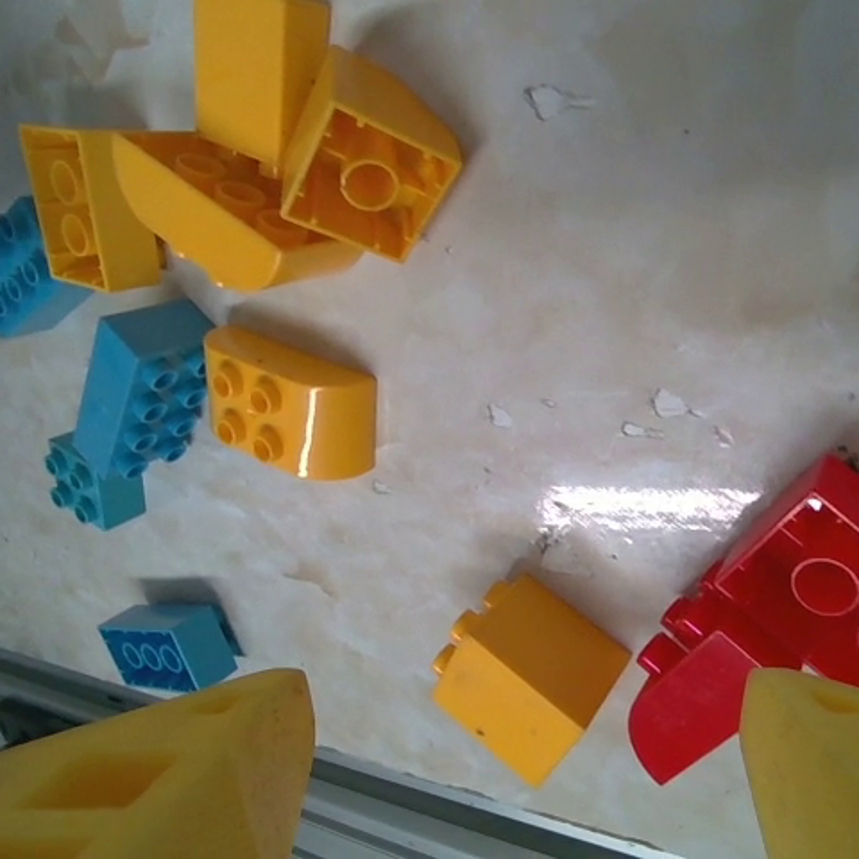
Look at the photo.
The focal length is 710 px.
For a narrow frame that holds only half the photo, left or right, which half should go in so the red curved lego at (838,586) is included?
right
If the red curved lego at (838,586) started tipping sideways toward the orange lego at (528,670), which side of the red curved lego at (838,586), right or left as the camera sees it, would need a brace?
left
